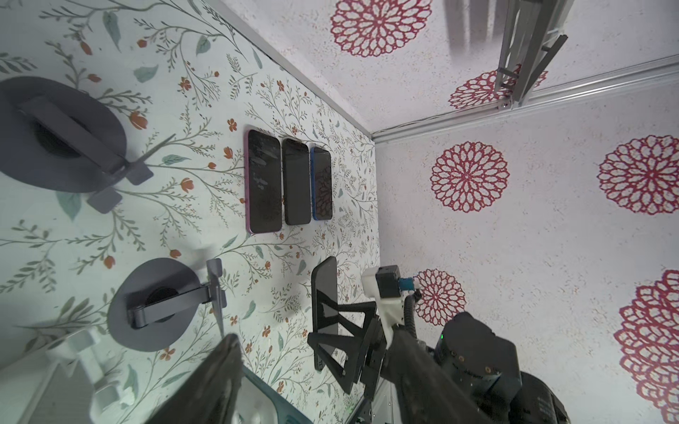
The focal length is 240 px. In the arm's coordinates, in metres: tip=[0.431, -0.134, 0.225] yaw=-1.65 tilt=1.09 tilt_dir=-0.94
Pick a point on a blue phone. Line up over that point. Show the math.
Blue phone: at (321, 161)
Spot straight below the gripper: (115, 292)
Gap right in the picture ≈ 0.331 m
Gap up in the picture ≈ 0.215 m
Picture right, in the arm's axes = (cos(yaw), sin(yaw)) = (cos(-1.65), sin(-1.65)) = (-0.079, -0.997)
Picture up, in the arm's axes = (-sin(yaw), cos(yaw)) = (0.997, -0.079)
Move = gap right × picture right + gap up × picture up = 0.331 × (-0.079, -0.997) + 0.215 × (0.997, -0.079) = (0.188, -0.347) m
Target = tip + move = (0.431, -0.134) + (0.188, -0.347) = (0.619, -0.481) m
Distance to move = √(0.188² + (-0.347)²) = 0.395 m
Lined up before the move (within 0.02 m)? 0.395 ≥ 0.02, so no
